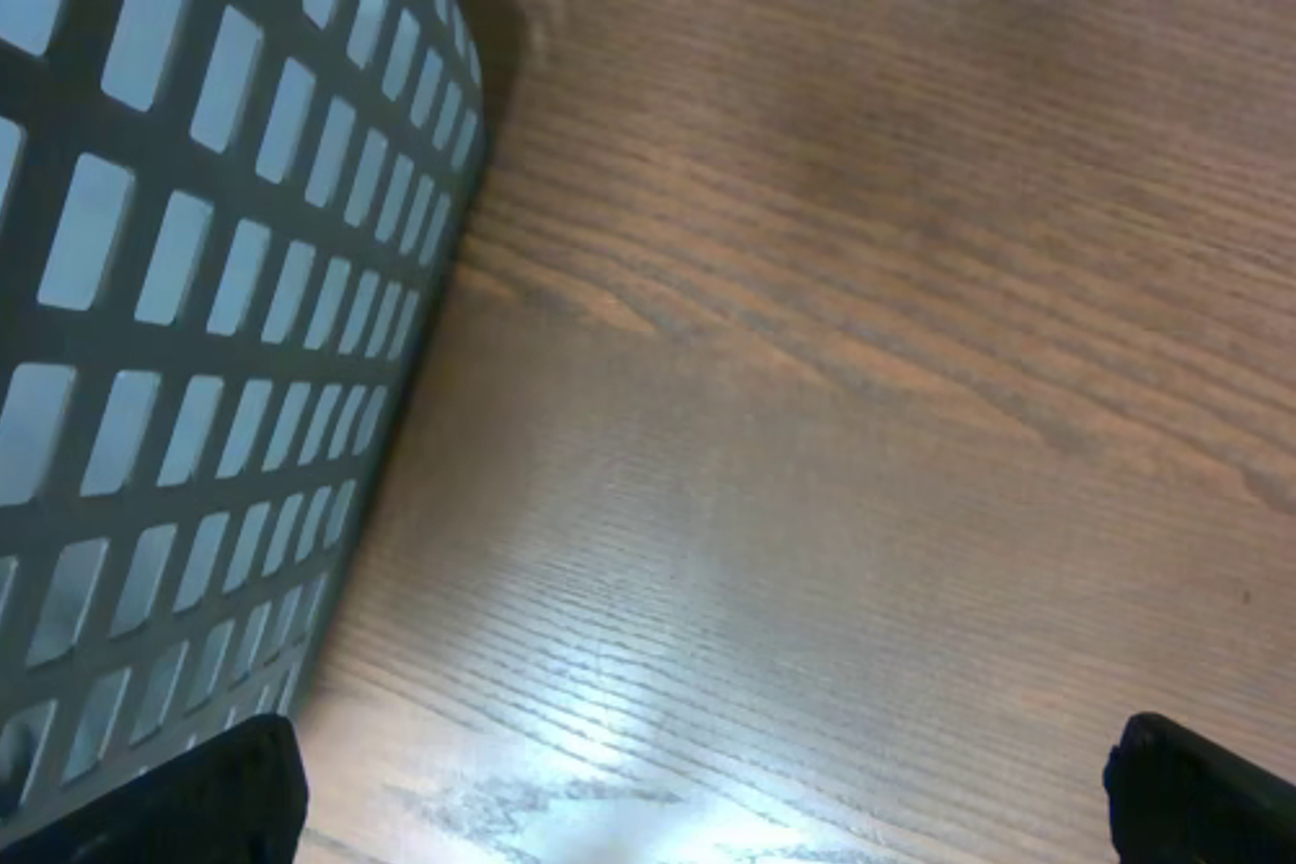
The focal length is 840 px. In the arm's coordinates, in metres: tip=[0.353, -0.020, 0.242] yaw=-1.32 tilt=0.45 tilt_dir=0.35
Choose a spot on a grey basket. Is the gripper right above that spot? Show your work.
Grey basket: pixel (169, 172)
Spot straight below the gripper: (723, 545)
Error right in the image ~ -0.103 m
Error up in the image ~ 0.088 m
Image right, in the arm's axes = (cos(yaw), sin(yaw)) = (cos(-1.32), sin(-1.32)) = (0.248, -0.969)
Image up, in the arm's axes = (-sin(yaw), cos(yaw)) = (0.969, 0.248)
Move = error right * image right + error up * image up = -0.103 * (0.248, -0.969) + 0.088 * (0.969, 0.248) = (0.060, 0.122) m
New position = tip + move = (0.353, -0.020) + (0.060, 0.122) = (0.413, 0.102) m
Distance to move = sqrt(0.060**2 + 0.122**2) = 0.136 m
Lined up (within 0.02 m)? 0.136 >= 0.02, so no
